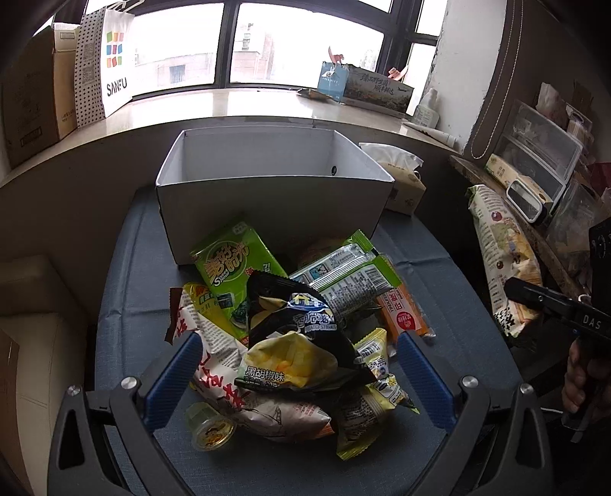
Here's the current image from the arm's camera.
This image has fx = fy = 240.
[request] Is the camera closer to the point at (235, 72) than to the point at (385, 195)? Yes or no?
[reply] no
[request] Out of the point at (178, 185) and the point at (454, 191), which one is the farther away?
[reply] point at (454, 191)
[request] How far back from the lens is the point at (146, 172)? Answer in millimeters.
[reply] 375
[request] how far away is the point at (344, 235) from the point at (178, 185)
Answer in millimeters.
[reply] 226
